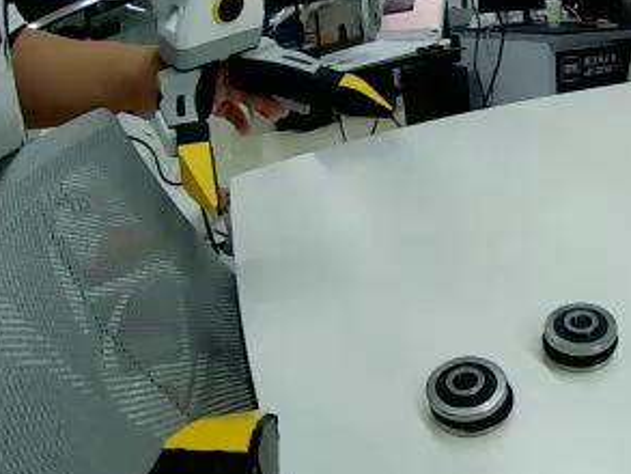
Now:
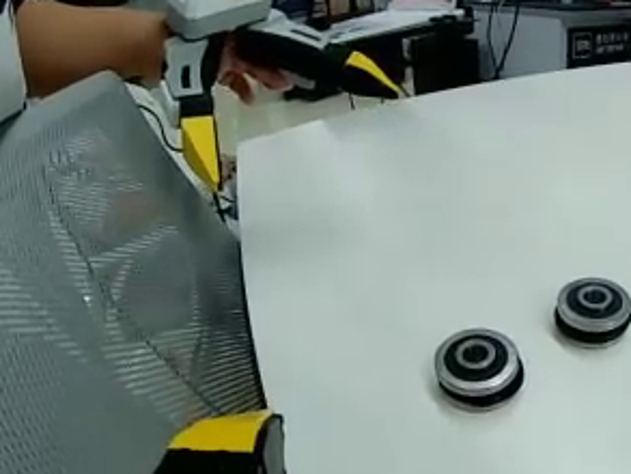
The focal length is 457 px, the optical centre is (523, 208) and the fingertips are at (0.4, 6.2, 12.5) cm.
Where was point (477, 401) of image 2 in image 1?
[468, 426]
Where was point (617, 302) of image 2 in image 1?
[603, 326]
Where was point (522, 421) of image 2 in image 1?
[514, 443]
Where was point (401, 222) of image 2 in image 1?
[392, 253]
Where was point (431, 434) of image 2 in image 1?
[425, 458]
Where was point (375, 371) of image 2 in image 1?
[369, 399]
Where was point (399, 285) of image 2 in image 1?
[391, 315]
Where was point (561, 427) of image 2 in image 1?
[553, 448]
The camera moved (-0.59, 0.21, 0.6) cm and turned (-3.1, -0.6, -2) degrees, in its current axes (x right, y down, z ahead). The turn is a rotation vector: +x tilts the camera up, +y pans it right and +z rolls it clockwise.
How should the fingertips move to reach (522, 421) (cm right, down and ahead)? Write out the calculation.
Match in image 1: (514, 443)
Lens distortion: too large to triangulate
Estimated depth ≈ 20.2 cm
Right of the camera ≈ -0.1 cm
Down from the camera ≈ 10.2 cm
Offset = (right, down, depth) - fingertips = (-0.1, 10.2, 20.2) - (0.4, 6.2, 12.5) = (-0.5, 4.0, 7.7) cm
Is that point where the fingertips would close? no
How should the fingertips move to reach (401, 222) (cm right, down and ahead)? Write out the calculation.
Match in image 1: (392, 253)
Lens distortion: small
Without the rotation = (392, 253) rotated by (3.1, 0.6, 2) degrees = (397, 224)
Shift in x = 397 - 401 = -4 px, too small to triangulate
Estimated depth ≈ 36.4 cm
Right of the camera ≈ -10.0 cm
Down from the camera ≈ 1.2 cm
Offset = (right, down, depth) - fingertips = (-10.0, 1.2, 36.4) - (0.4, 6.2, 12.5) = (-10.4, -5.0, 23.9) cm
Is that point where the fingertips would close? no
